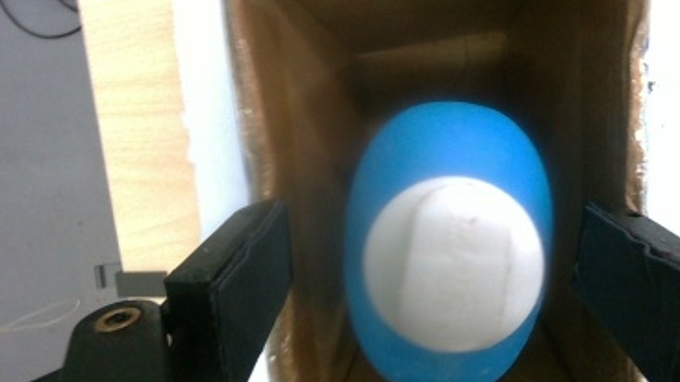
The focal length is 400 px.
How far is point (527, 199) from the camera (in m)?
0.086
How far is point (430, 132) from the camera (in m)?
0.093
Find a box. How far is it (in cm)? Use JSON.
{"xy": [375, 32], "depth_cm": 20.2}
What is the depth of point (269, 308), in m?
0.082
